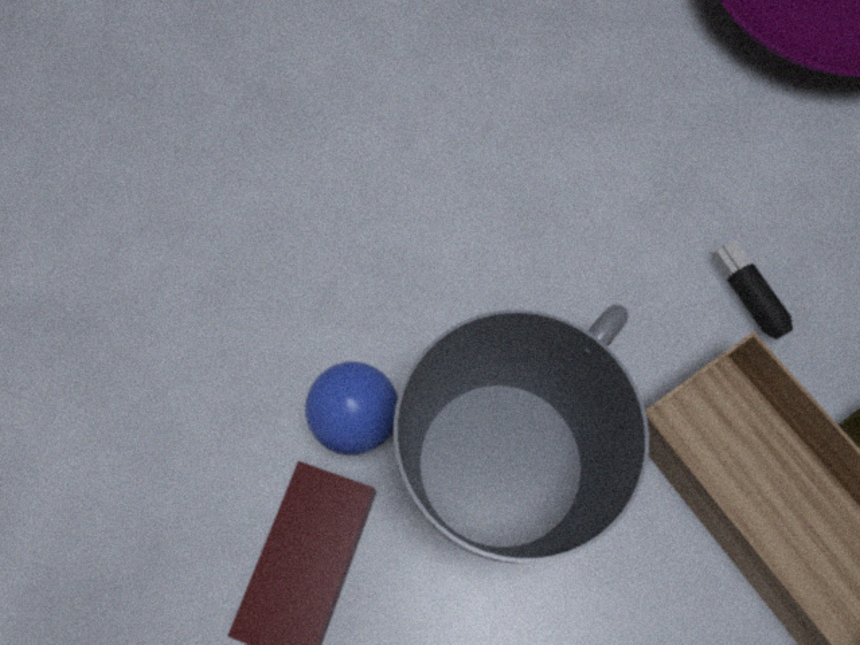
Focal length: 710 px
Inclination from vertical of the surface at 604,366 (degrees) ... 1°
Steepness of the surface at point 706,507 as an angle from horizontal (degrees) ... 90°
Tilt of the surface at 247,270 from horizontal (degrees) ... 0°
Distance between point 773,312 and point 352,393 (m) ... 0.209 metres
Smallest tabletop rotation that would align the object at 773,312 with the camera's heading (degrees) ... 26°
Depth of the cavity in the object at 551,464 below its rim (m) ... 0.082 metres
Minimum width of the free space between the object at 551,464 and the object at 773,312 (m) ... 0.083 metres
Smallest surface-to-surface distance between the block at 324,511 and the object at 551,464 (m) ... 0.017 metres
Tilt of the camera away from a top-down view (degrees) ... 20°
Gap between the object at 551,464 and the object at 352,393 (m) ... 0.008 metres
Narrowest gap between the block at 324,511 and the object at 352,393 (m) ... 0.009 metres
